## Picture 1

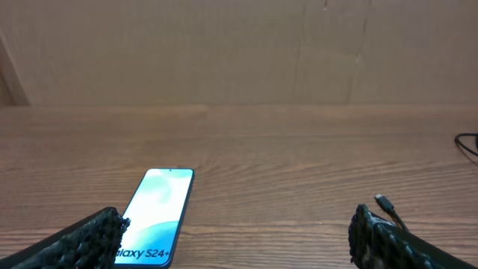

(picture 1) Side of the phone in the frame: left.
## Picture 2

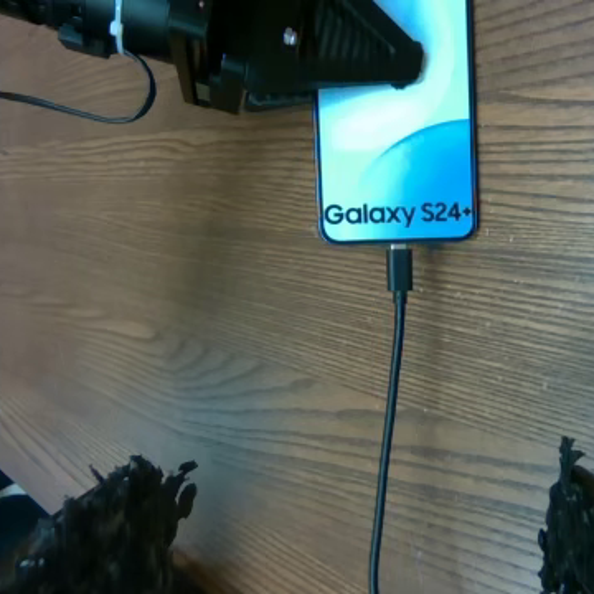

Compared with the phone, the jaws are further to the left in the image.
